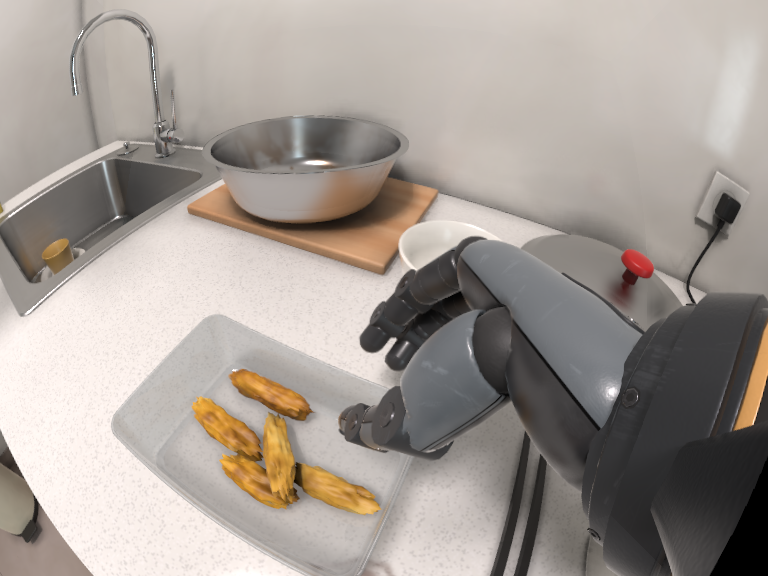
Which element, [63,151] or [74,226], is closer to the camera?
[74,226]

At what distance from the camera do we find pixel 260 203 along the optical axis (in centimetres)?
34.4

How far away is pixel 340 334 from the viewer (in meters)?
0.288

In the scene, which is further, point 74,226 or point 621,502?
point 74,226

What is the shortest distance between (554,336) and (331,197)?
1.033ft

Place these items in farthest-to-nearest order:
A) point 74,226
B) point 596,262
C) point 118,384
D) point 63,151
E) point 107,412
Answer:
point 63,151 > point 74,226 > point 596,262 > point 118,384 > point 107,412

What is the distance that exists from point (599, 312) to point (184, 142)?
0.895 meters

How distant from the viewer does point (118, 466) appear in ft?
0.538

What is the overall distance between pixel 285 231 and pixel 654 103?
0.530 m

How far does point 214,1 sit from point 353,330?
2.261 feet

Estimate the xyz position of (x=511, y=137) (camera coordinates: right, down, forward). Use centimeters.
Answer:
(18.7, -22.1, 43.4)

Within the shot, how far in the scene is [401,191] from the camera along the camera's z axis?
19.18 inches

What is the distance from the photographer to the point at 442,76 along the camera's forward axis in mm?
417

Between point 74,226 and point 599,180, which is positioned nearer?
point 599,180

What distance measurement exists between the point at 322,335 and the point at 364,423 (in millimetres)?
165

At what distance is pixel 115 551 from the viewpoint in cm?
11.8

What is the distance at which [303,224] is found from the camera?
1.285 ft

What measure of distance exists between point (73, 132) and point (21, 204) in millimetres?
480

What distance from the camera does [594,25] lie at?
0.284 m

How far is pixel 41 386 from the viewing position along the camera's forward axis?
0.187 m

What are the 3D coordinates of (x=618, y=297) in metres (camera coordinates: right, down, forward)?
(0.253, 0.010, 0.301)

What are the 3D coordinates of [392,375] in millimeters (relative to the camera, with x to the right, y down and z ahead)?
(7, 69, 260)

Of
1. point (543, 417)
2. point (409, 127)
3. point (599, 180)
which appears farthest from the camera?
point (409, 127)
